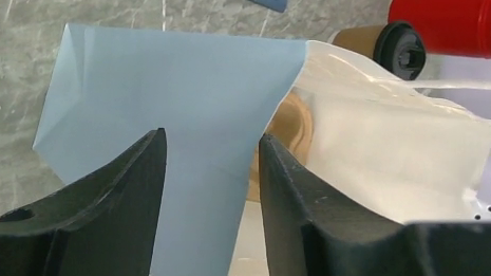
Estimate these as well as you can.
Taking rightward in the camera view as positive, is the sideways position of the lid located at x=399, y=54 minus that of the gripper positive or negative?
positive
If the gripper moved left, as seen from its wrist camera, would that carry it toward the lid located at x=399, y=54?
no
